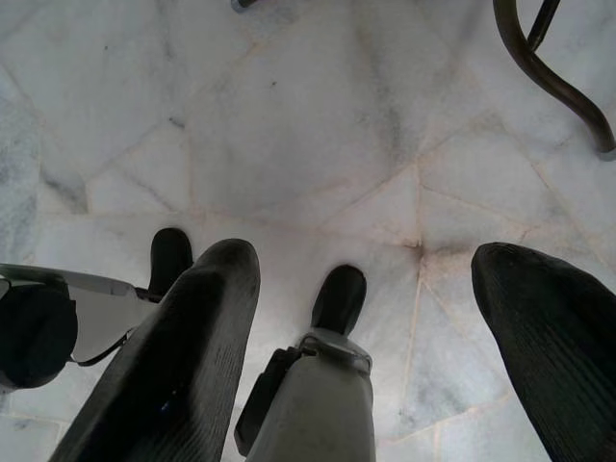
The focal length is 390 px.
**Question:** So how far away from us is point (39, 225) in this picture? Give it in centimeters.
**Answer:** about 70 centimetres

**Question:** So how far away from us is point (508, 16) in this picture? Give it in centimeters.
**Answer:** about 42 centimetres

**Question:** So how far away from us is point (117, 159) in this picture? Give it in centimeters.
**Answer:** about 68 centimetres

